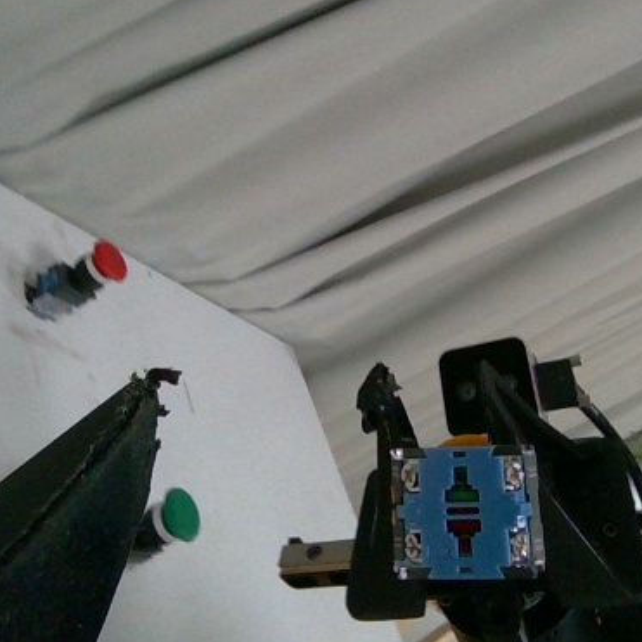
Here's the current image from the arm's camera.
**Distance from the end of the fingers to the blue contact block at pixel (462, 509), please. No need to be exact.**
7 centimetres

